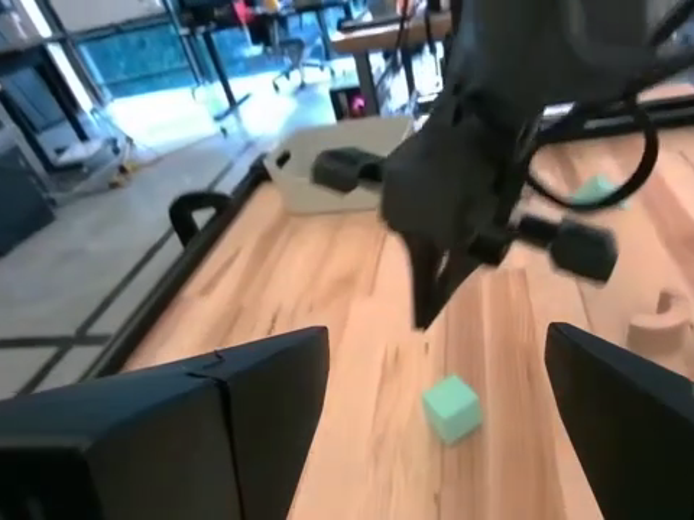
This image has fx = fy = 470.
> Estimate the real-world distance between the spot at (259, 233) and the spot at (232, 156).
~3.0 metres
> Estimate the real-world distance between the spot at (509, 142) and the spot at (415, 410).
~0.2 metres
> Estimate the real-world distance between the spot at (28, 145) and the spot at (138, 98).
~1.3 metres
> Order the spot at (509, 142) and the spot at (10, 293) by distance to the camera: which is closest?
the spot at (509, 142)
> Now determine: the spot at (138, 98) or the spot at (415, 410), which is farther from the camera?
the spot at (138, 98)
